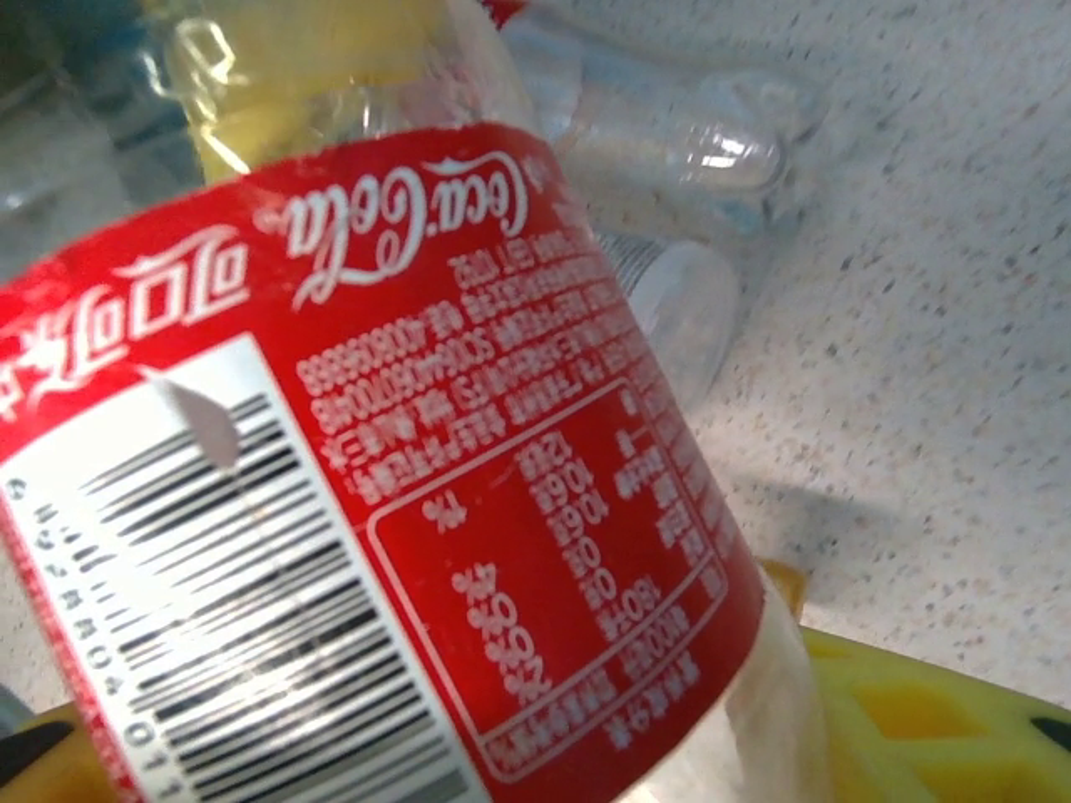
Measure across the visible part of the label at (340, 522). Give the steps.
Physical size ≈ 6.1 cm
Opposite edges: (56, 647), (663, 381)
Apparent size = √((663 − 56)² + (647 − 381)²) = 663 px
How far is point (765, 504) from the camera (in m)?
0.224
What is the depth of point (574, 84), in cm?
22.8
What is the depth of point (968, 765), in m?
0.058
